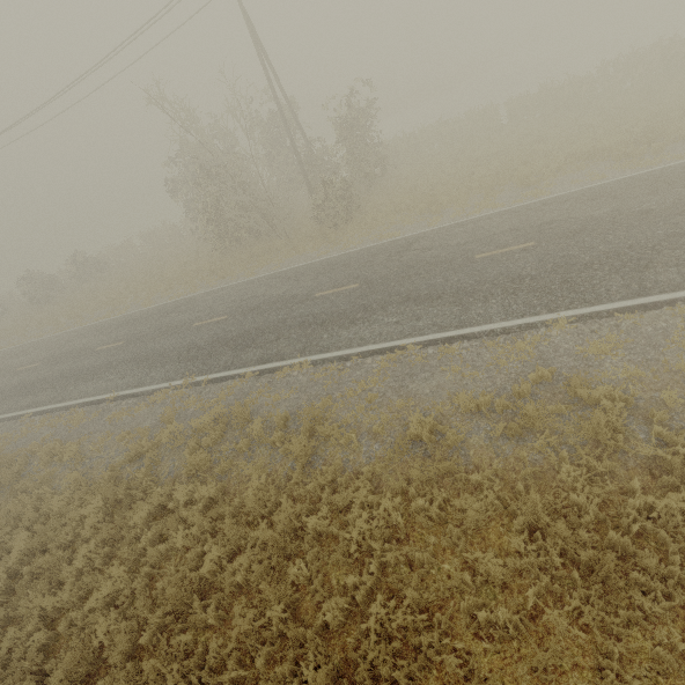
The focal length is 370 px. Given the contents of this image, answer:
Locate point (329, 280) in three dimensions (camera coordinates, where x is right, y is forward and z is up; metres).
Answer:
(-0.52, 14.69, 2.49)

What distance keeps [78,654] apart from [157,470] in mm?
4045

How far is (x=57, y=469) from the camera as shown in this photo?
38.2 ft

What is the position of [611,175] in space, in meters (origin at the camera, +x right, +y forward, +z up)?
(10.16, 13.69, 6.33)

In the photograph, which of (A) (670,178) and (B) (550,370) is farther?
(A) (670,178)

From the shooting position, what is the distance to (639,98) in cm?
1872

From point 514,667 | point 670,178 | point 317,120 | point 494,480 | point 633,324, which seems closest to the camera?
point 514,667

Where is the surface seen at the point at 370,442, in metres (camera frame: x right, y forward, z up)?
(0.63, 8.16, -2.18)

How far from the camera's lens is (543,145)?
17.5m

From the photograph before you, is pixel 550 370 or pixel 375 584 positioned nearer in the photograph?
pixel 375 584

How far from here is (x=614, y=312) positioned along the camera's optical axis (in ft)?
27.1

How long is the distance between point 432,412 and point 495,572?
9.85 ft

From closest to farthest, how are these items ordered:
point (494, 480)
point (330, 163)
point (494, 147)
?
1. point (494, 480)
2. point (494, 147)
3. point (330, 163)

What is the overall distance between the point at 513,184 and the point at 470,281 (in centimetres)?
836

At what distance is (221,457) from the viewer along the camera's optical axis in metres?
9.07

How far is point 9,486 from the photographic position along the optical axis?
1206 cm

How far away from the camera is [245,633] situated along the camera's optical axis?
5936 millimetres

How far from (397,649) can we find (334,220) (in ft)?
64.1

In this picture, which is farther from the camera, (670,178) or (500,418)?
(670,178)

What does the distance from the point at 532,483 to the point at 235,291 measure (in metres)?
14.8

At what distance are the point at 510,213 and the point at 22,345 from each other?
28.8 m

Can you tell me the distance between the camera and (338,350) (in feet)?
36.0
